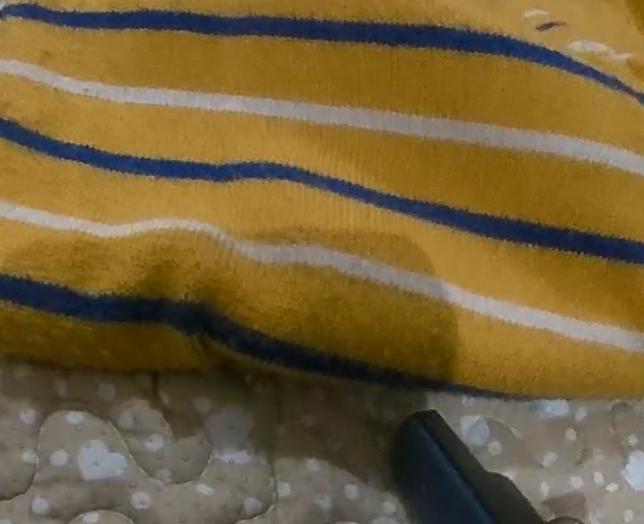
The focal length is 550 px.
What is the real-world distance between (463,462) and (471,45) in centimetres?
8.9

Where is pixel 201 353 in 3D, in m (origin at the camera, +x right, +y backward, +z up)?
(-0.022, -0.102, -0.017)

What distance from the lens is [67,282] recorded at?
95 mm

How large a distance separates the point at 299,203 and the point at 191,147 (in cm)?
2.9

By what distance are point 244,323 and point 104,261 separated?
0.029 m

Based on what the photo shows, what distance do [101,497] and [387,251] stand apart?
0.234 ft

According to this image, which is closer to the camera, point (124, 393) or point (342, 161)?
point (124, 393)

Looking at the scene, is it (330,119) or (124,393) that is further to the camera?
(330,119)

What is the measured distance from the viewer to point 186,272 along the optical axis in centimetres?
9.7

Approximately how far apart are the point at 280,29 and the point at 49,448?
0.348 feet

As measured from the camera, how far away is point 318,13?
124mm

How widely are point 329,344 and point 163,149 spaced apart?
5.7 centimetres

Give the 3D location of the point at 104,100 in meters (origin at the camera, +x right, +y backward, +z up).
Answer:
(-0.051, -0.122, 0.039)

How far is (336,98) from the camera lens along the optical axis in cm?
12.5

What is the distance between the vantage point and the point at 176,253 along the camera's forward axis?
98 mm

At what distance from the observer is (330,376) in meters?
0.108

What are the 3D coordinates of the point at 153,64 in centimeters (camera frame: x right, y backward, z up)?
(-4.0, -12.6, 4.9)

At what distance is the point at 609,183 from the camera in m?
0.119

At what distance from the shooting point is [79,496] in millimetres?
86

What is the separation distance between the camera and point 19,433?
0.088 m
